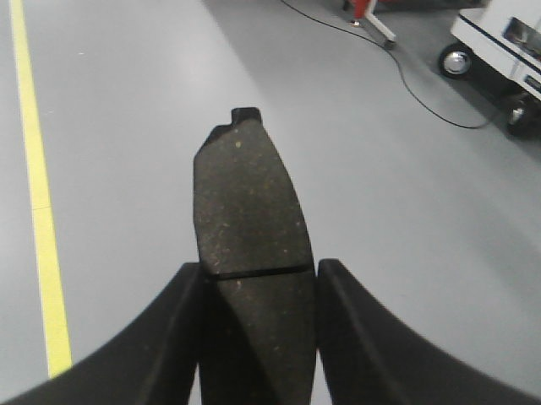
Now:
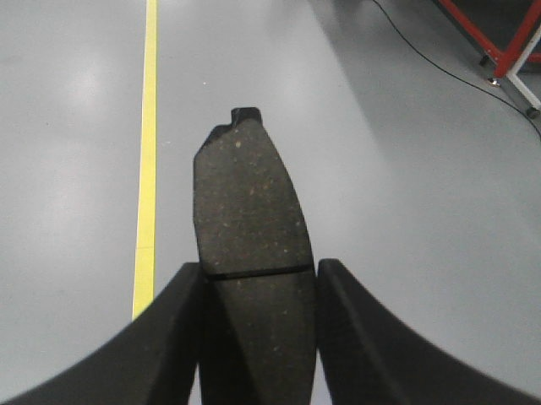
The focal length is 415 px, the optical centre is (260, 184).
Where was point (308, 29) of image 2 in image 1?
out of view
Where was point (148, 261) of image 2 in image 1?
[45, 219]
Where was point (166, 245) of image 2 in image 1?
[62, 203]
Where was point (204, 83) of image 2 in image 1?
[81, 54]
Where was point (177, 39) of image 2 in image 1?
[47, 15]
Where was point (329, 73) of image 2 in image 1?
[207, 32]
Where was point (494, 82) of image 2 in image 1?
[356, 23]
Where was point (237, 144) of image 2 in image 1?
moved
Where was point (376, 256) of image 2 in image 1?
hidden
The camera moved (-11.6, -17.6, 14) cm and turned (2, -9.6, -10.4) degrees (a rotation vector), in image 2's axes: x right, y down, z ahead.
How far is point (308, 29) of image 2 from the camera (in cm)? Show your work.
Same point in image 1: out of view, so can't triangulate
Depth ≈ 245.0 cm
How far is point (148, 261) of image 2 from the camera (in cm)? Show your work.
Same point in image 1: (45, 219)
Lens distortion: small
Without the rotation = (45, 219) rotated by (-2, 9.6, 10.4) degrees = (122, 200)
Parallax in y = 200 - 261 = -61 px
Pixels from centre = 200 - 184 = 16 px
Depth = (focal length * move down - pixels from centre * move ahead) / parallax = (415 * (-17.6) - 16 * 14) / (-61) = (-7304 - 224) / (-61) = -7528 / (-61) = 123.4 cm
